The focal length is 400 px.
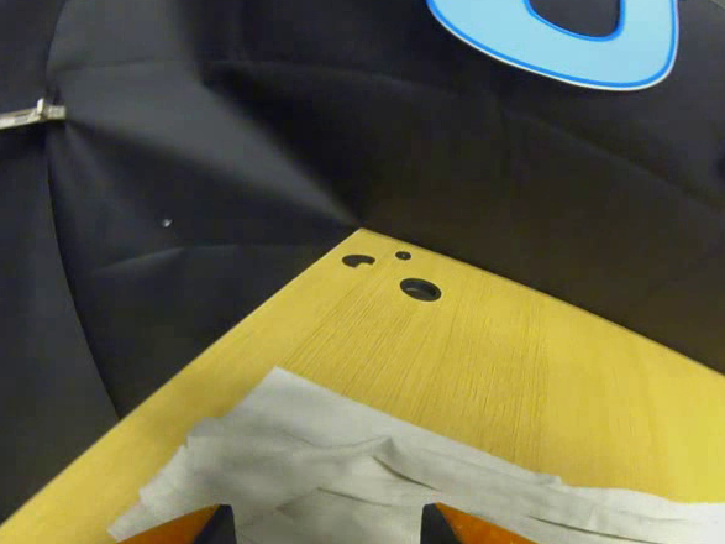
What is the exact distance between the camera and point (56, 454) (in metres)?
0.439

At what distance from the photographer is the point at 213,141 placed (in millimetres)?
527

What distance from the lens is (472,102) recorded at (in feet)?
1.438

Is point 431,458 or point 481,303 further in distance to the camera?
point 481,303

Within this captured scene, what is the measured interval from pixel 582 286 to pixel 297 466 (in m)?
0.482

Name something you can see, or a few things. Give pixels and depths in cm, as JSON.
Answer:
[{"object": "trousers", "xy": [406, 513], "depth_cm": 19.3}, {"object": "wooden table", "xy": [567, 377], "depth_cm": 35.7}]

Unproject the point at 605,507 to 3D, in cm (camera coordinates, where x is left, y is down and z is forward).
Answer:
(-19.0, 18.5, 20.3)

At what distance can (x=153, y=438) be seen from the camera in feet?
0.696

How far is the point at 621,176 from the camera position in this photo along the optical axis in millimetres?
411

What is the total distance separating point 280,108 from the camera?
52.0cm

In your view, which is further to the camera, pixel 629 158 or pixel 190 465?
pixel 629 158

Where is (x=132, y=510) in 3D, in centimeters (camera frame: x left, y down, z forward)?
(13.1, 14.9, 15.7)

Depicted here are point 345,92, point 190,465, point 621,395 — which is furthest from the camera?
point 345,92

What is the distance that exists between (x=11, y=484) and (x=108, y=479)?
497 millimetres

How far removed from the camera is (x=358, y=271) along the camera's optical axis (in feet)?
1.599

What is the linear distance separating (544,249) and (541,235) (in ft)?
0.075

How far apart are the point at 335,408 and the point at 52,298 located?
484mm

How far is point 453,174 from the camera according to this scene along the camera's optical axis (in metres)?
0.511
